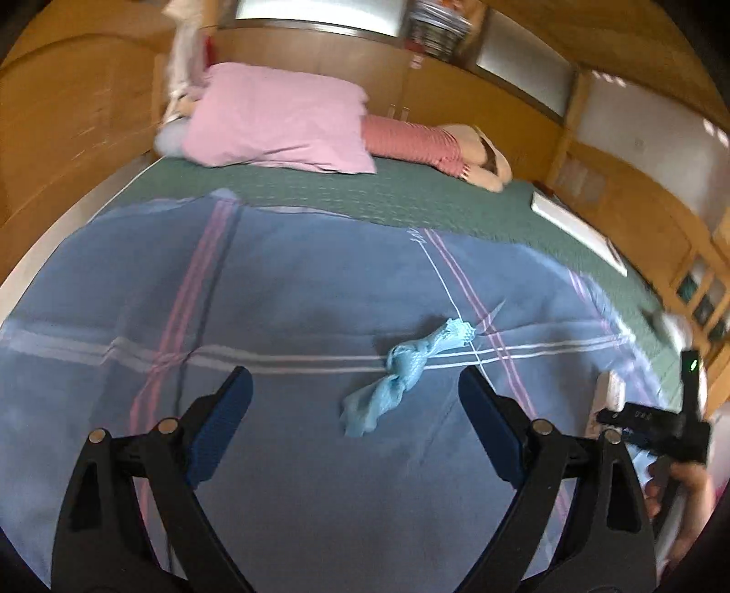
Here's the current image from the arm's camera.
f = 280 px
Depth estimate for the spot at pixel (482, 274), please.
40.4 centimeters
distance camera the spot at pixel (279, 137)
55.7 centimeters
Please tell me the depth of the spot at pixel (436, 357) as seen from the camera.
26.4 centimeters
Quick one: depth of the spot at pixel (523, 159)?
128.3 centimeters
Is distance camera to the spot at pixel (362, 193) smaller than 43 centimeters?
No
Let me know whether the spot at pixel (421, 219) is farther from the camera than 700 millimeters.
No
